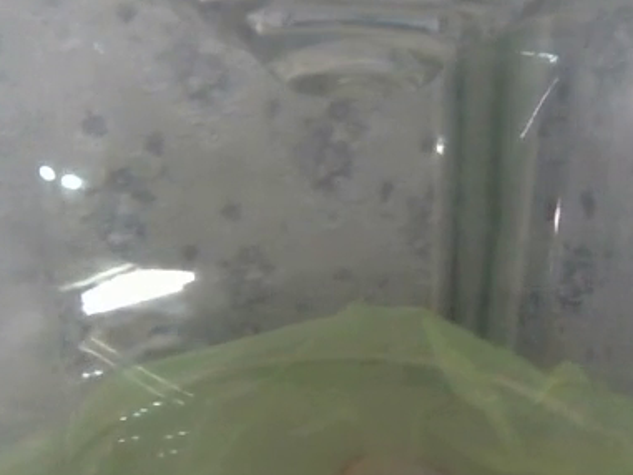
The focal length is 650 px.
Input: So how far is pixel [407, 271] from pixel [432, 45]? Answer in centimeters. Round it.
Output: 15 centimeters
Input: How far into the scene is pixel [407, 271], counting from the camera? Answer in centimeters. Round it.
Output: 43 centimeters
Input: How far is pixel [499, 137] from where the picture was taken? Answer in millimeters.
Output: 362 millimeters
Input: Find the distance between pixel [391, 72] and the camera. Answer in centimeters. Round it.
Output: 35 centimeters
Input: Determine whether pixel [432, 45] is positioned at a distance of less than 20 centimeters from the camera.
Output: No
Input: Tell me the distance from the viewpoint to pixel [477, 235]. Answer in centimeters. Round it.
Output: 40 centimeters
